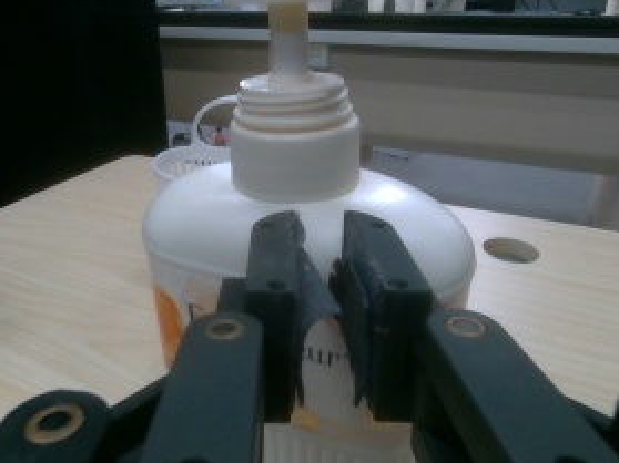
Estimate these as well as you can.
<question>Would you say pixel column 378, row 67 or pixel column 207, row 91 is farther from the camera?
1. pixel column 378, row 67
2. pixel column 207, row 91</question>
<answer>2</answer>
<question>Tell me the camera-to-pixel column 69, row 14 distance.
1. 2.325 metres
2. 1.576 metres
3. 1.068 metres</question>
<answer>3</answer>
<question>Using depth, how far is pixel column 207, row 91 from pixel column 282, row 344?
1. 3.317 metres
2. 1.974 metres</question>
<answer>2</answer>
